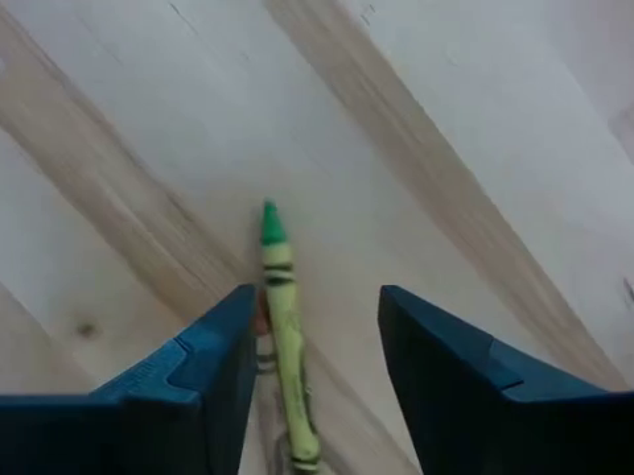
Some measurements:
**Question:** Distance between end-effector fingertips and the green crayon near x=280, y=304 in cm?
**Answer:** 2.4 cm

